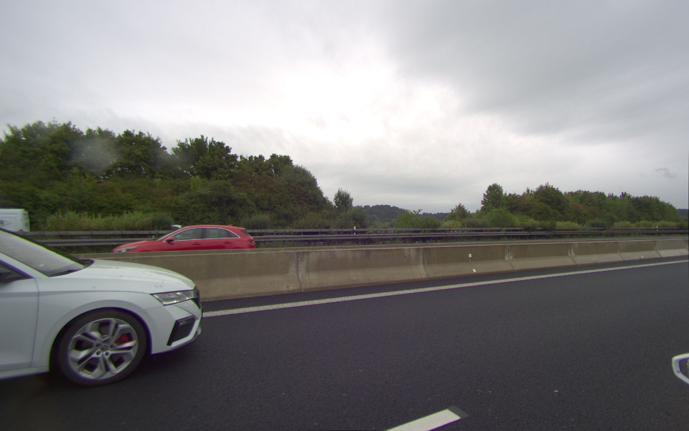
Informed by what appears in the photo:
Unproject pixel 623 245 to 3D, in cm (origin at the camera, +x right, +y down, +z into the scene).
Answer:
(1164, 113, 1490)

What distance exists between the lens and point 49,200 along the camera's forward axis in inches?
1373

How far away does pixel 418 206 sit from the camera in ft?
104

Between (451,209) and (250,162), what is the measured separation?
147 feet

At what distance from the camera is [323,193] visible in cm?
6368

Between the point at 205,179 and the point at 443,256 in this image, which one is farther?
the point at 205,179

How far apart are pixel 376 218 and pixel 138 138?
34.2m

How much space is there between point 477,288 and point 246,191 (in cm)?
4101

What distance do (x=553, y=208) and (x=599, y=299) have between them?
83.7m

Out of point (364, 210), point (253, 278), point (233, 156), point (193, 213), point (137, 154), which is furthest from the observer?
point (233, 156)

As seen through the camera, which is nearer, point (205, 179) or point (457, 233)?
point (457, 233)

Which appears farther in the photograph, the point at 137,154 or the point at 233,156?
the point at 233,156

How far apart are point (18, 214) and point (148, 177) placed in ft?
65.3

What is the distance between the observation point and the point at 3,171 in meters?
35.1

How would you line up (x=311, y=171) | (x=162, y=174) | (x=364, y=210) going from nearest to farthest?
(x=364, y=210)
(x=162, y=174)
(x=311, y=171)

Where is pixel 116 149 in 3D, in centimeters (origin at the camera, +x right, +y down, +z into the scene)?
(-2727, -781, 4172)

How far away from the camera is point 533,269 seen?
36.1ft

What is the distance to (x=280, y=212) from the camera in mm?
46573

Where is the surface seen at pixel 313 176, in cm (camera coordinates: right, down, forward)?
(-530, -635, 5565)

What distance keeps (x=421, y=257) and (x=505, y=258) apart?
135 inches

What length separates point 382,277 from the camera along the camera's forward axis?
831cm

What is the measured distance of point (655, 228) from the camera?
5075 centimetres

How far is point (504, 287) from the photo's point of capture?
7838 mm
